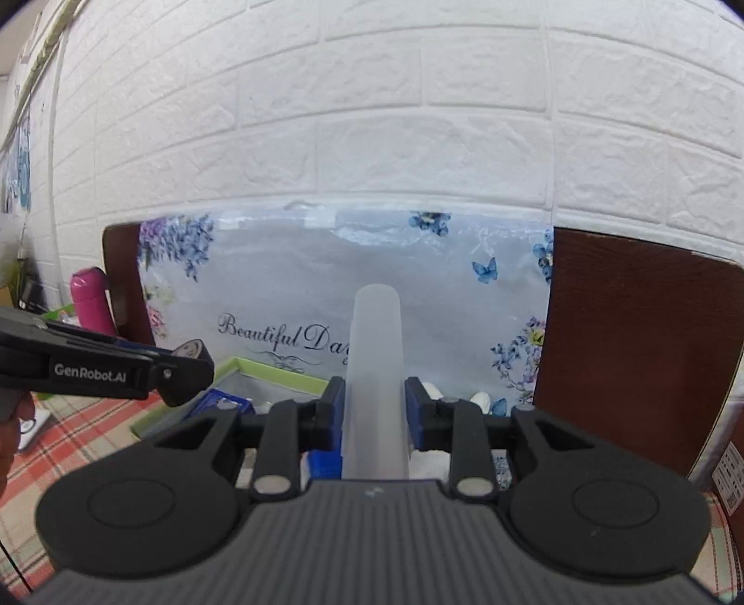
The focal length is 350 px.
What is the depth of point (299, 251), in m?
0.298
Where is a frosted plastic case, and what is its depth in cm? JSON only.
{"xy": [377, 373], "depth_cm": 13.9}
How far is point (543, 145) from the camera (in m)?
0.222
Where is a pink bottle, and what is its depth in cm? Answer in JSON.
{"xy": [91, 303], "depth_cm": 41.6}
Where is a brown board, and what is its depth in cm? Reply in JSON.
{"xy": [642, 335], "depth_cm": 20.9}
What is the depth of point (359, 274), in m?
0.283
